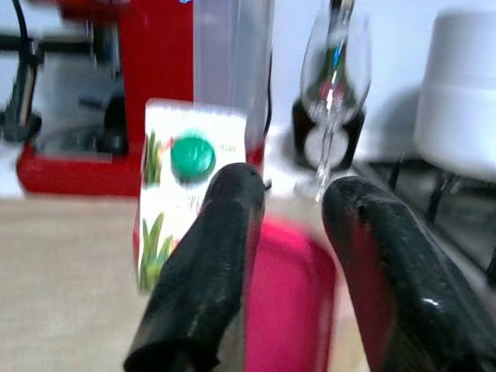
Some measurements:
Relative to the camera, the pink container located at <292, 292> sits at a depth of 12 centimetres.
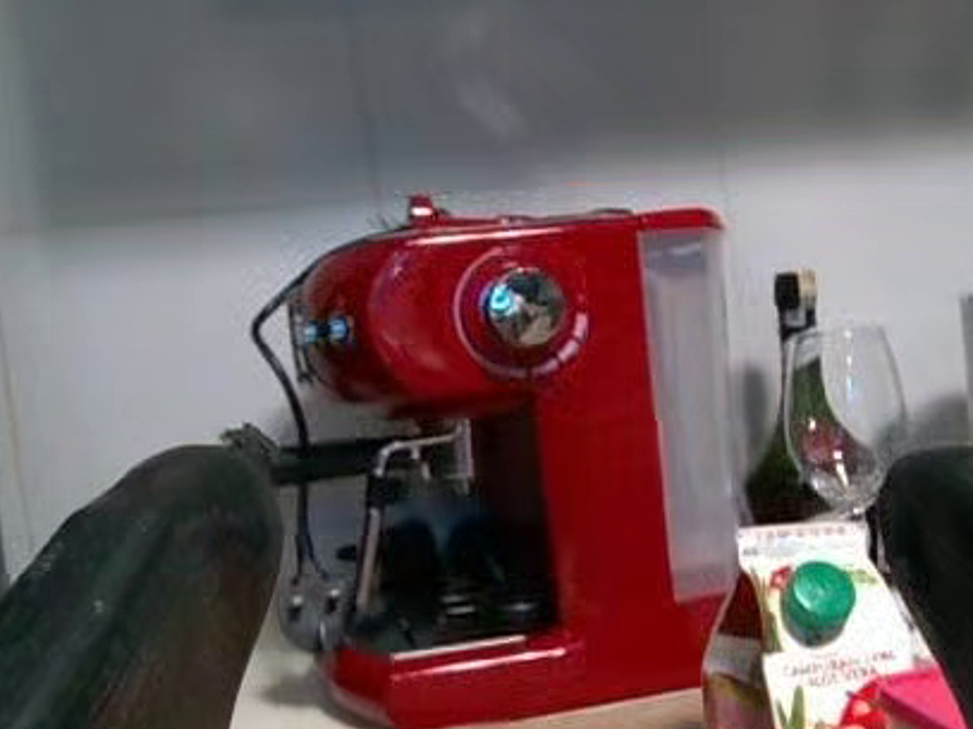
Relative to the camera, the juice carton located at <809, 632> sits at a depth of 41 centimetres.
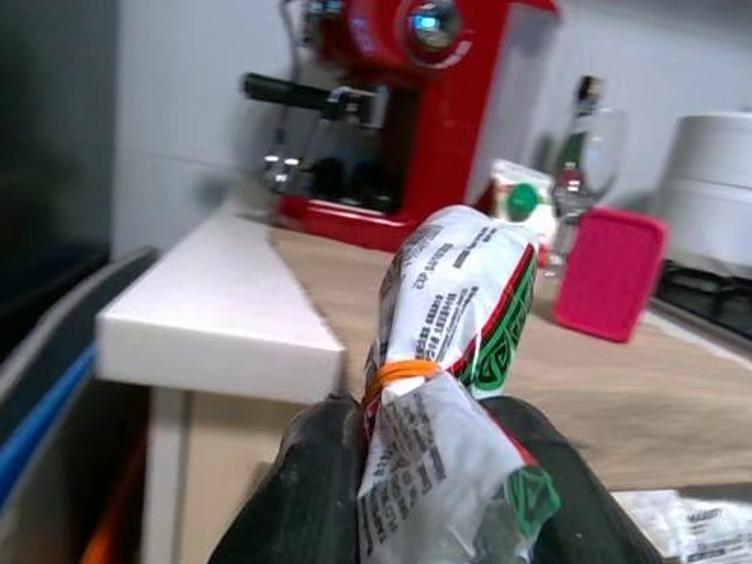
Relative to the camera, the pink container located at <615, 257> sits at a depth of 45 centimetres.
